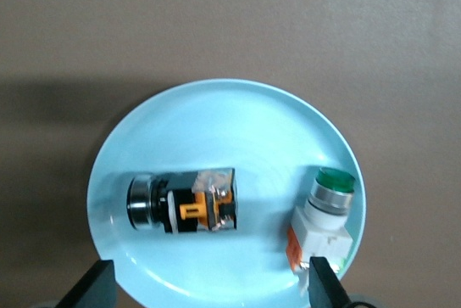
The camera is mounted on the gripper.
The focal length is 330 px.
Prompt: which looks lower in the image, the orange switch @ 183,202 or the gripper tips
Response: the gripper tips

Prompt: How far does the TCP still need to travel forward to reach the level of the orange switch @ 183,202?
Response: around 3.6 cm

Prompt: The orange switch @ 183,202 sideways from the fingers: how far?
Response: left by 2.1 cm

